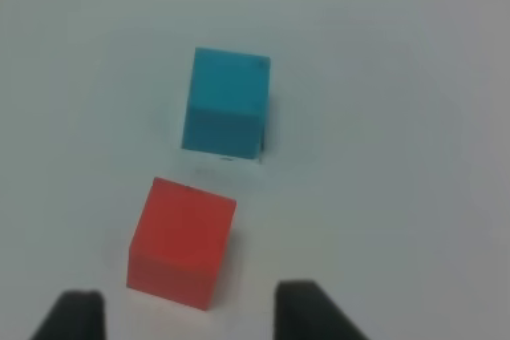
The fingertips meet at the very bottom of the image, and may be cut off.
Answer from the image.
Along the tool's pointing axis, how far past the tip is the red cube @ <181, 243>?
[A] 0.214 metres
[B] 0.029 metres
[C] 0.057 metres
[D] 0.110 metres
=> [A] 0.214 metres
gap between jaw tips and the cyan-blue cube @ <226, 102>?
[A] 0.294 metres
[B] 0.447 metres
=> [A] 0.294 metres
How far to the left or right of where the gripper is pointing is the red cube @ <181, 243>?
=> 0.016 metres right
